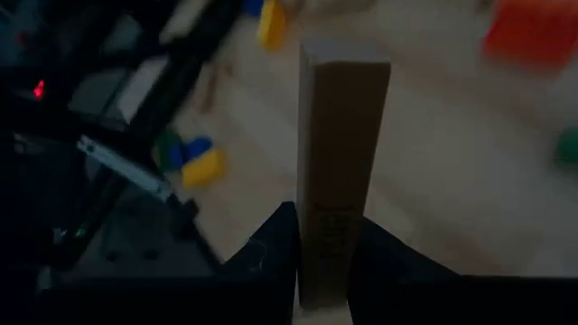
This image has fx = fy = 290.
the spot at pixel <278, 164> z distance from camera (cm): 38
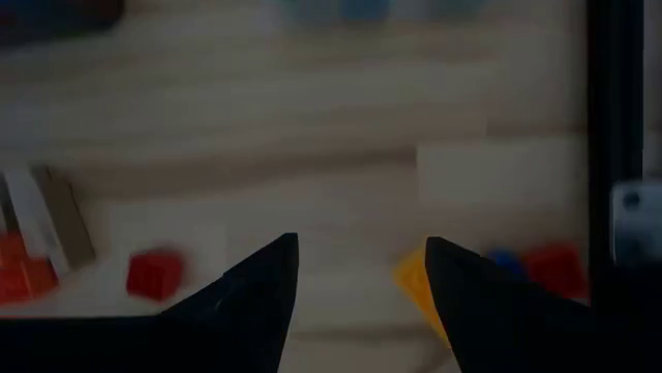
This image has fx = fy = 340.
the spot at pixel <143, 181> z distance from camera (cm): 27
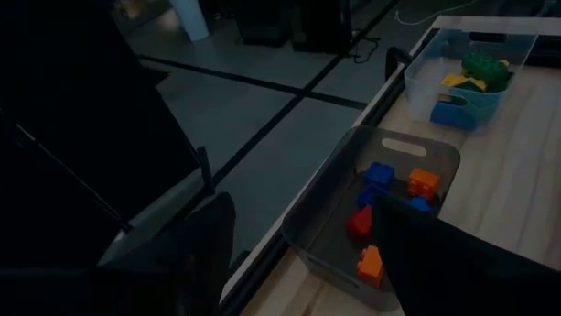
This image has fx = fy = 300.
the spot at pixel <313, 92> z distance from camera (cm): 213
